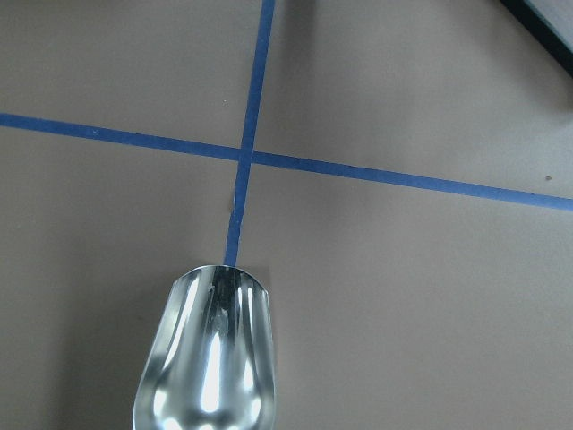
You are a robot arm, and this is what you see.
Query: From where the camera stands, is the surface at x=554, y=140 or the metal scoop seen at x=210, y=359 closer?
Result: The metal scoop seen at x=210, y=359
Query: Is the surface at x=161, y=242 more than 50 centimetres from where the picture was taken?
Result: No
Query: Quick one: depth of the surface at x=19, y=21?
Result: 31.9 centimetres
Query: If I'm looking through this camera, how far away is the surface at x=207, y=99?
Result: 33.1 centimetres
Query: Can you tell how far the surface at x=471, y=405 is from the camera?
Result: 34.5 centimetres
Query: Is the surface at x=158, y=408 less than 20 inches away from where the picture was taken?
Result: Yes
